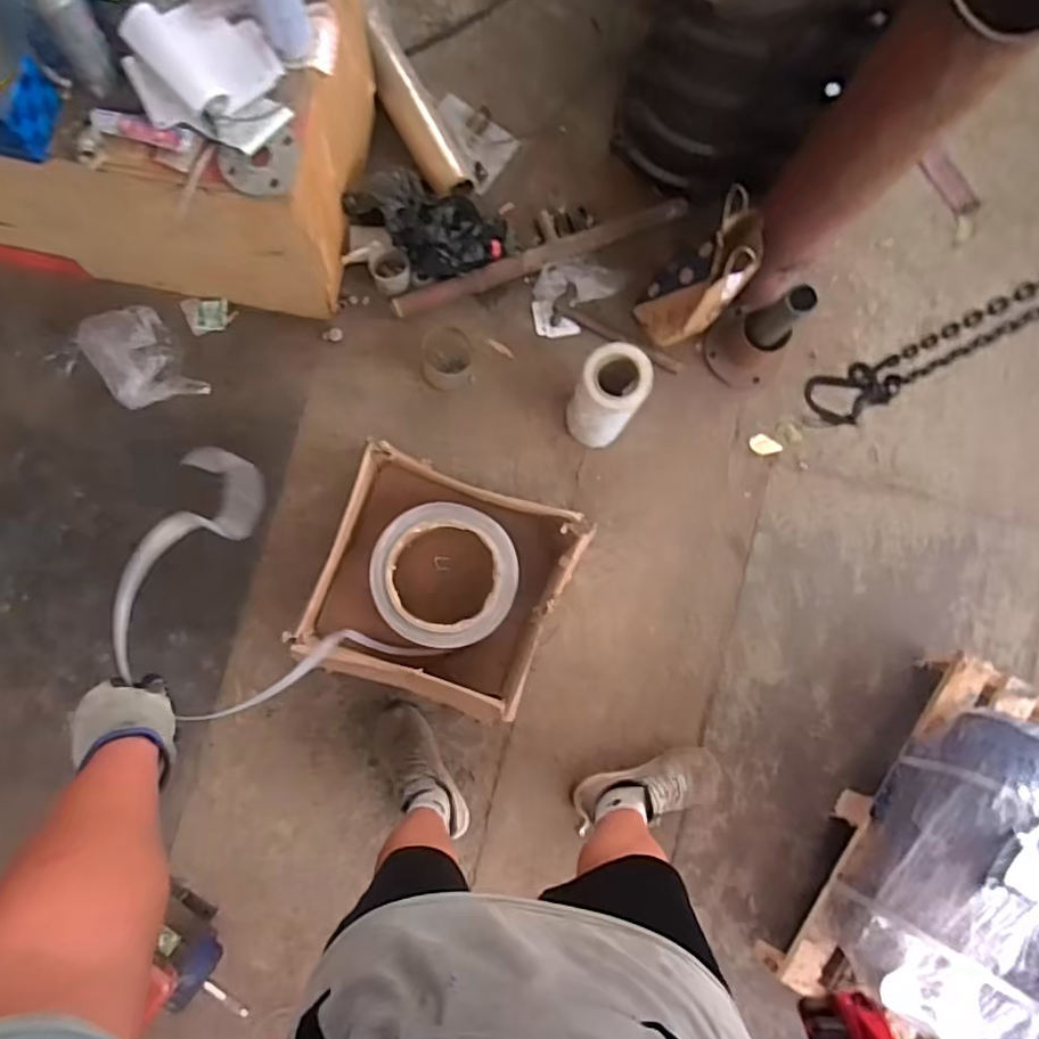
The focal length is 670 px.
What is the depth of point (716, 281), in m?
1.243
